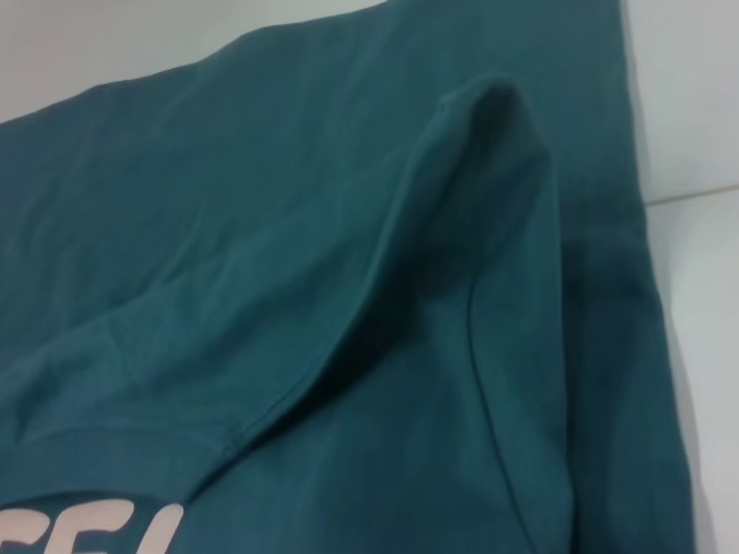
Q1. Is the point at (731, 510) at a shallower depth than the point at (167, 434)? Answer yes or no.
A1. yes

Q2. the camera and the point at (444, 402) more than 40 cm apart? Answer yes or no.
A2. no

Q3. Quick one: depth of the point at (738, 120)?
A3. ~32.5 cm

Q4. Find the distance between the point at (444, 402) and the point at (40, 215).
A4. ~31.8 cm

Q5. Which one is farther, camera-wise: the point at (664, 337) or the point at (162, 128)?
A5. the point at (162, 128)

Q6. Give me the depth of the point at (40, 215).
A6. ~49.6 cm

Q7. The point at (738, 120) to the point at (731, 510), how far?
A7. ~16.6 cm

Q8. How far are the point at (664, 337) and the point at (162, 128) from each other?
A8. ~34.8 cm

